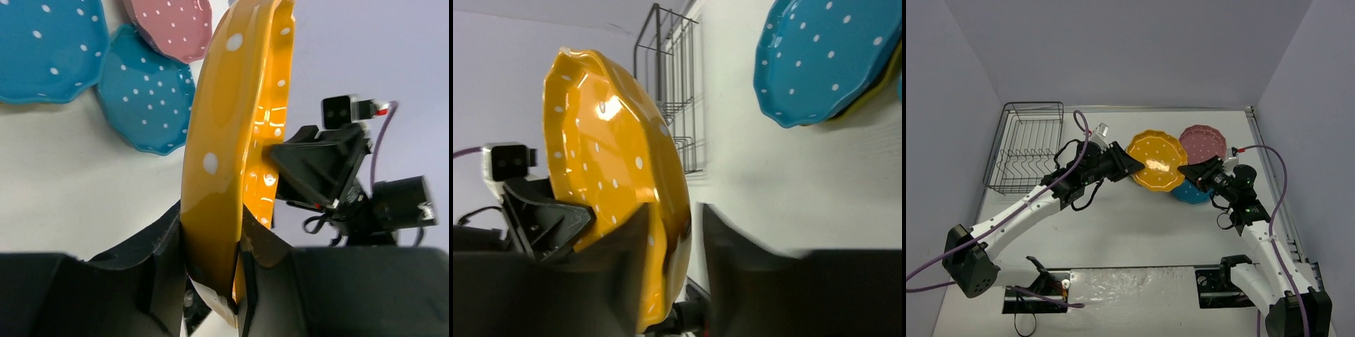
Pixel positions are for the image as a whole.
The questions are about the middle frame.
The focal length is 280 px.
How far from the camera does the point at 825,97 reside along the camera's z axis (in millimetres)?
285

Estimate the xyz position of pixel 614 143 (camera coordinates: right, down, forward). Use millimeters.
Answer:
(-39, -15, 181)

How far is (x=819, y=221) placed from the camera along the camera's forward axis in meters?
0.330

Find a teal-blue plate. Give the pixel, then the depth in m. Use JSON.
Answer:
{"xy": [831, 56], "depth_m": 0.281}

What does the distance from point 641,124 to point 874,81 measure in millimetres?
231

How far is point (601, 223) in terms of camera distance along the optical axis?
22.0 cm

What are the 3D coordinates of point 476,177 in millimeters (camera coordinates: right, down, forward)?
(-535, 27, 733)

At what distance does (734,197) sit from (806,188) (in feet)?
0.574

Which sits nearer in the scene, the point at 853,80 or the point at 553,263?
the point at 553,263

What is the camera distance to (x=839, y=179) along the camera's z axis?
304 mm

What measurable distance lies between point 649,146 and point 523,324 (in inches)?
3.81

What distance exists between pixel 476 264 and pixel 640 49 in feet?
3.159

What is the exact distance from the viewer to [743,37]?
0.486 m

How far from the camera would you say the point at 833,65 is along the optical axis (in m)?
0.279

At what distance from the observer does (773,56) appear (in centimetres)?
37.3

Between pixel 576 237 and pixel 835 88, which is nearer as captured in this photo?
pixel 576 237

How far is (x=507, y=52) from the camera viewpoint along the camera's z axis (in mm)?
776
